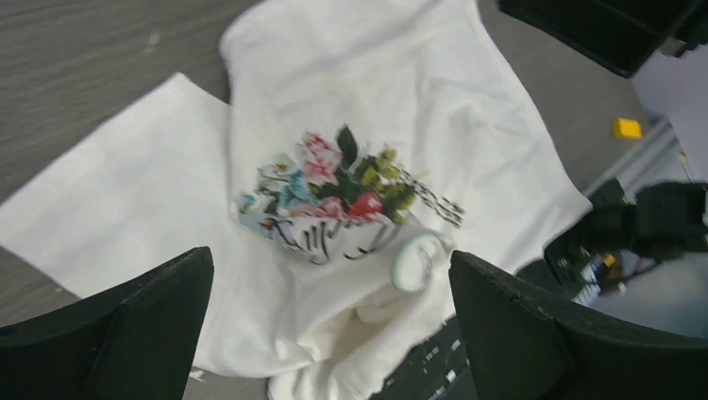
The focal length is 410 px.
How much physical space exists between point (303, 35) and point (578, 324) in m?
0.401

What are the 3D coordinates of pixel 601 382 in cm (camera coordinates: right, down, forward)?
(3.9, 2.9, 6.6)

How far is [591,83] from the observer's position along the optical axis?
2.109 ft

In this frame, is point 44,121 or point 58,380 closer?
point 58,380

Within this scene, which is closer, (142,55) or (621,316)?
(142,55)

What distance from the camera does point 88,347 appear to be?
0.072m

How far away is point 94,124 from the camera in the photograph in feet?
1.057

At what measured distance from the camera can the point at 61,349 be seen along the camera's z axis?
65 mm

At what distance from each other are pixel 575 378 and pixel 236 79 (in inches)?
14.18

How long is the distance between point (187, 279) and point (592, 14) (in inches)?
8.99

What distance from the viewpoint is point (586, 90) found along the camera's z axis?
63.6cm

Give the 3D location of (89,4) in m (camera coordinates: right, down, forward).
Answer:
(-0.222, -0.164, 0.331)

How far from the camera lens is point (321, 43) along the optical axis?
426mm

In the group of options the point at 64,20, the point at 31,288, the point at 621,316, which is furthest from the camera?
the point at 621,316

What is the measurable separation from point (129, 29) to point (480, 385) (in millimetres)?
379

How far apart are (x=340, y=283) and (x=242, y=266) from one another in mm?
106

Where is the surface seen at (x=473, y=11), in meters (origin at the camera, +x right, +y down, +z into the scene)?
(0.152, -0.242, 0.531)

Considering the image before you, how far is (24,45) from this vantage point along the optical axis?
1.005 ft

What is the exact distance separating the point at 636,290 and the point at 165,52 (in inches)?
28.08

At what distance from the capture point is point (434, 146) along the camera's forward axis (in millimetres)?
478

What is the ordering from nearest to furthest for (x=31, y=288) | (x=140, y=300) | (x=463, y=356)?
(x=140, y=300), (x=31, y=288), (x=463, y=356)

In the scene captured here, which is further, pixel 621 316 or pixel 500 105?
pixel 621 316

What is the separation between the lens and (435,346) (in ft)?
1.482
